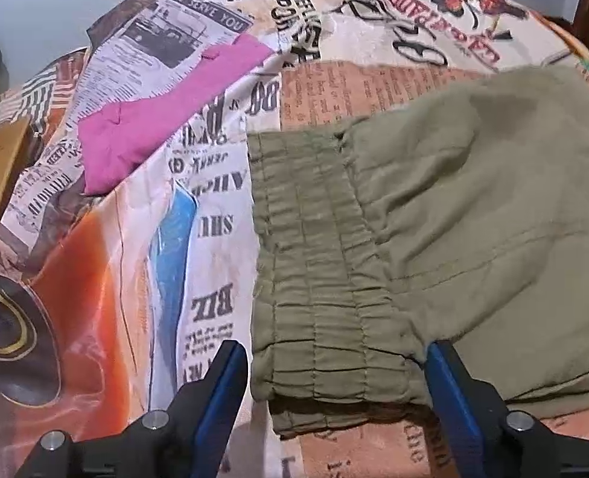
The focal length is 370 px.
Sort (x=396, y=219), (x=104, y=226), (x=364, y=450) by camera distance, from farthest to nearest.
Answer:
(x=104, y=226)
(x=396, y=219)
(x=364, y=450)

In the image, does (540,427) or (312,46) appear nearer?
(540,427)

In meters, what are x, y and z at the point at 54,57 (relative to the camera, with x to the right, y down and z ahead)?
(-1.028, -0.760, 1.177)

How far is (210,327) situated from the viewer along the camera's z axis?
0.18m

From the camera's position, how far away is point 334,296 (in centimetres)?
14.2

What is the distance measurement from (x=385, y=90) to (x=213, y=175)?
0.19 metres

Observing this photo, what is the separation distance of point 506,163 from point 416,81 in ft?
0.60

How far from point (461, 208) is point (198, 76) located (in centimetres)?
37.7

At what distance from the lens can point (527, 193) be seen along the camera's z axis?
6.86 inches

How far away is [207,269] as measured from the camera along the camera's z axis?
211mm

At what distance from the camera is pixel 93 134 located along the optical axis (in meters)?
0.41

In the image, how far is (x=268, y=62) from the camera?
13.23 inches

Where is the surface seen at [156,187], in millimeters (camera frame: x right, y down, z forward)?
(-120, -45, 304)

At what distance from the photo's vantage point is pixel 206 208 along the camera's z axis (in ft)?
0.80

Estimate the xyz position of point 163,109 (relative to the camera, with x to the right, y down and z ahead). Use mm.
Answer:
(-158, -154, 405)

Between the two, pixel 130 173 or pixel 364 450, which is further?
pixel 130 173

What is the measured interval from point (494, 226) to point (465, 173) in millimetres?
43

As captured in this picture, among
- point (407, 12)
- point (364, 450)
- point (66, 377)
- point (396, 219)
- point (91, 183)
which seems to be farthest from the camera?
point (407, 12)

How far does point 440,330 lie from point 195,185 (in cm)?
20.4

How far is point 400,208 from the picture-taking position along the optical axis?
169mm

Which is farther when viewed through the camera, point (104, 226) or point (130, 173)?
point (130, 173)

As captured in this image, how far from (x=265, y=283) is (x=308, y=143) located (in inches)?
3.69

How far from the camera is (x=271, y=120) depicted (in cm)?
30.9
